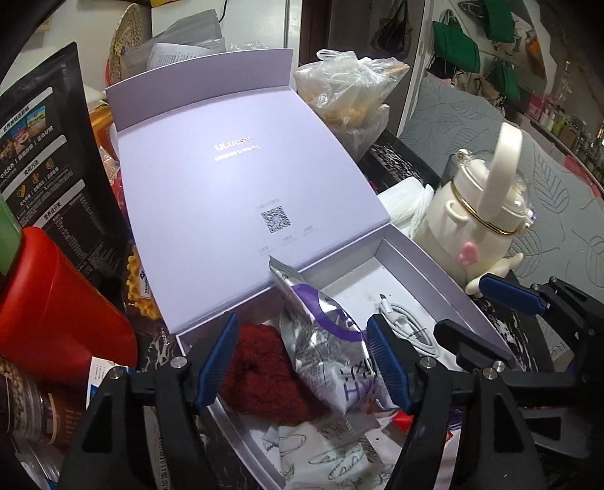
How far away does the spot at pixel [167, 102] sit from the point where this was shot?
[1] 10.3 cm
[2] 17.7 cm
[2] 17.7 cm
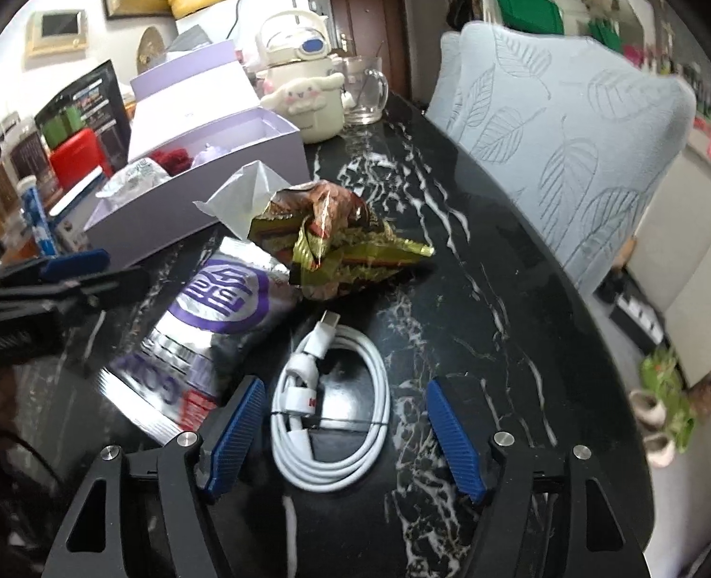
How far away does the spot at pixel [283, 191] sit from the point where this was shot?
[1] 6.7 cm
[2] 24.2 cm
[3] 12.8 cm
[3] 12.8 cm
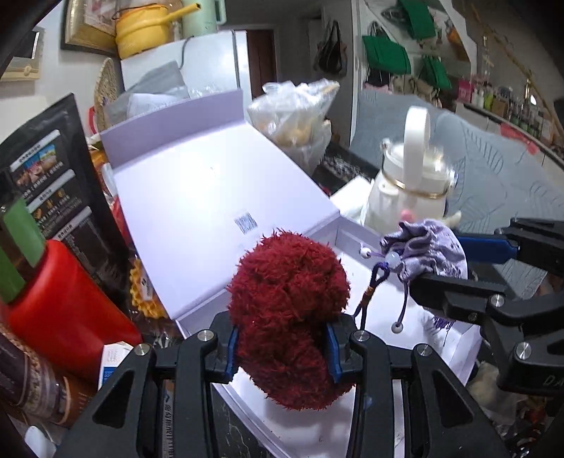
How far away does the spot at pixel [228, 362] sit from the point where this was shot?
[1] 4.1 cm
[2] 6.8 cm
[2] 6.8 cm
